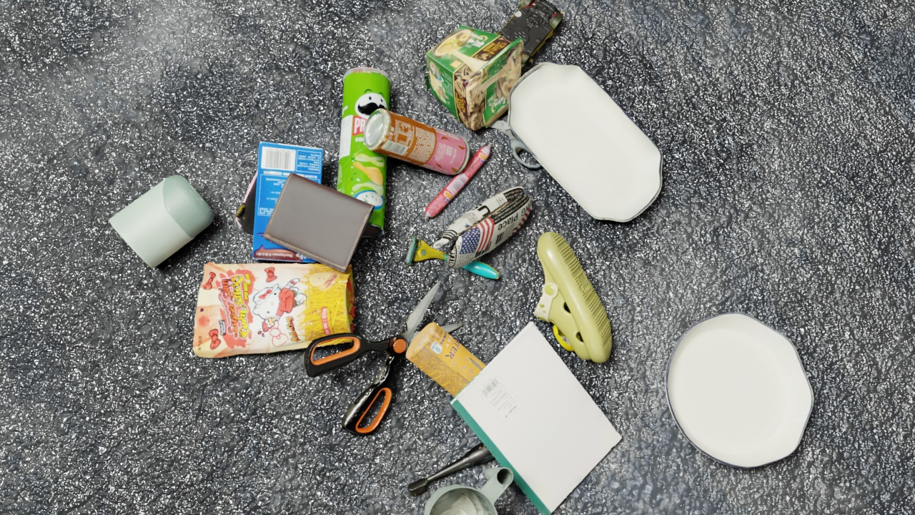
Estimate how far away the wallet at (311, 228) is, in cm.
85.6
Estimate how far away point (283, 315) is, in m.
0.829
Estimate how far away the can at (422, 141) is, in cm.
90.7
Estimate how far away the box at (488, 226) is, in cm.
90.0
